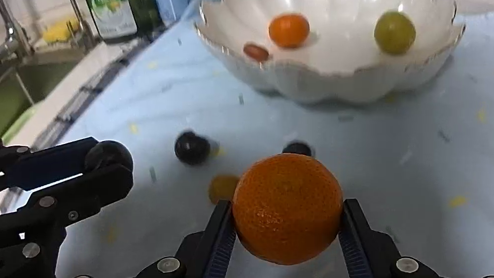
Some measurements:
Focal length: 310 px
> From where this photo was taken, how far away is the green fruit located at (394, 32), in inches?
~12.0 in
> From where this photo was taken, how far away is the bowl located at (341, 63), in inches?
~12.8 in
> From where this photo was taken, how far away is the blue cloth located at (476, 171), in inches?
~8.3 in
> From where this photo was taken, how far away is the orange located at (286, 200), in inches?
~4.2 in
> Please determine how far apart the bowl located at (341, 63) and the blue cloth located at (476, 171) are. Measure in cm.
~18.0 cm
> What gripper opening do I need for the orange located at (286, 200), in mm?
~41 mm
